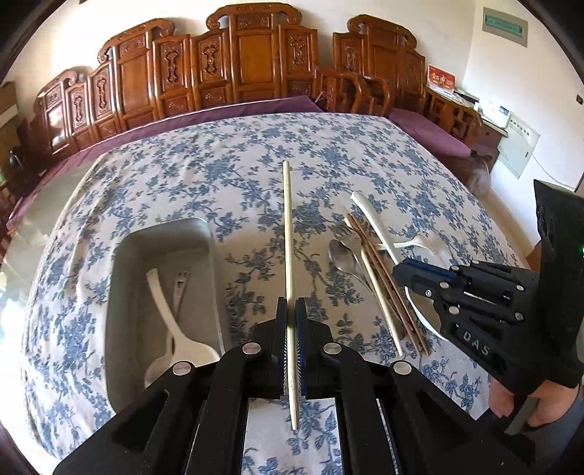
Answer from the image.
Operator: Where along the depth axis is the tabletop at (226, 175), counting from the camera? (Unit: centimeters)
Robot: 38.1 cm
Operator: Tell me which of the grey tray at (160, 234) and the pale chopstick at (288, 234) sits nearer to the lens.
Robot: The pale chopstick
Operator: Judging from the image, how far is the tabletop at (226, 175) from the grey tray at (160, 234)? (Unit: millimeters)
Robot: 187 mm
